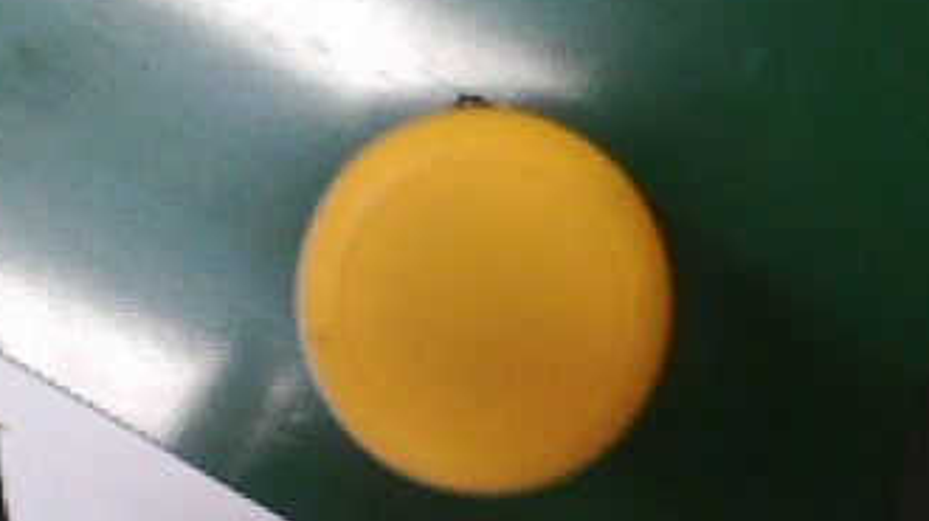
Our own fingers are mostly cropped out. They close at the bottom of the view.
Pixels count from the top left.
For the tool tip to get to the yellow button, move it 0.001 metres right, 0.003 metres up and 0.037 metres forward.
